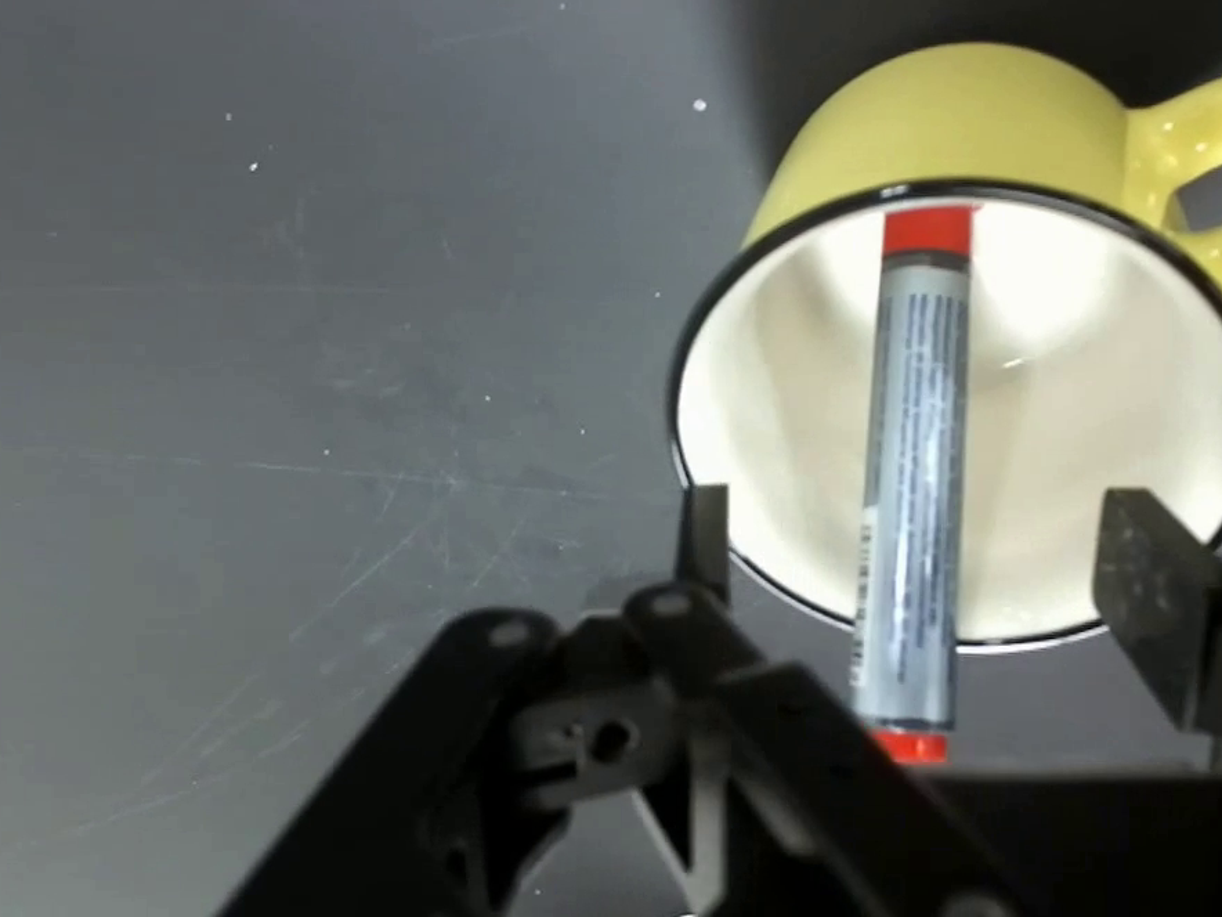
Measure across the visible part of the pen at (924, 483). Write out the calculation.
Actual span ≈ 1.7 cm
Edge pixels: (865, 480), (962, 485)
Span in pixels = √((962 − 865)² + (485 − 480)²) = 97 px
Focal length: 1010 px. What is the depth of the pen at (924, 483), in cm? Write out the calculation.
Distance = focal length × actual span / span in pixels = 1010 × 1.7 / 97 = 17.7 cm
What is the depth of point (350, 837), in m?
0.085
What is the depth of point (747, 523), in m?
0.189
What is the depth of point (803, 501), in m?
0.189
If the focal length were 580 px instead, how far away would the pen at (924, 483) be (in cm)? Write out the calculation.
Distance = focal length × actual span / span in pixels = 580 × 1.7 / 97 = 10.2 cm
